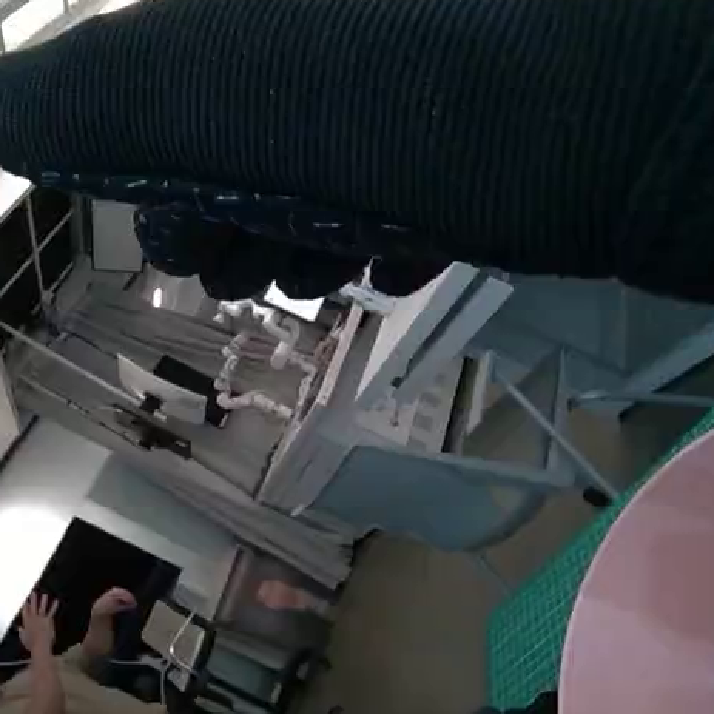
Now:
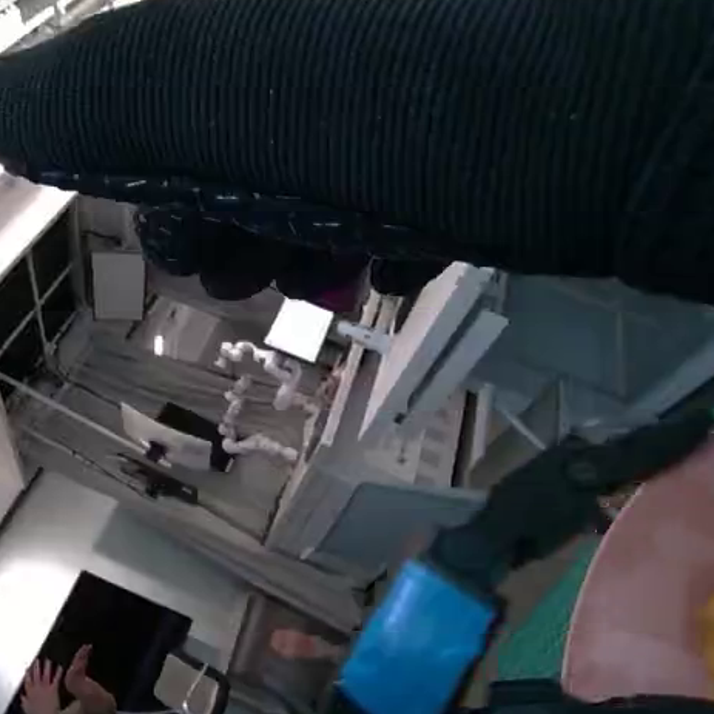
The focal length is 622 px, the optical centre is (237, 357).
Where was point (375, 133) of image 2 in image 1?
on the gripper
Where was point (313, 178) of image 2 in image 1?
on the gripper
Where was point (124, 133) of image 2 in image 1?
on the gripper
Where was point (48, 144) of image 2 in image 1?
on the gripper
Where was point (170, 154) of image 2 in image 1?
on the gripper
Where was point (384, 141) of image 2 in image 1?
on the gripper
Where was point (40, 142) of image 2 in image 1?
on the gripper
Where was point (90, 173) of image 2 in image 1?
on the gripper
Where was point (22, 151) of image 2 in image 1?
on the gripper
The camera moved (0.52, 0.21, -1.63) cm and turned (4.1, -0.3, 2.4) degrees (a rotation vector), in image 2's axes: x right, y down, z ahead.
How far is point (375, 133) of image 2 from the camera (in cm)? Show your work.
Match in image 1: it moves with the camera, so can't triangulate
Depth ~ 6.7 cm
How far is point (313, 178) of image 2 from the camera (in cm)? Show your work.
Match in image 1: it moves with the camera, so can't triangulate
Depth ~ 7.1 cm
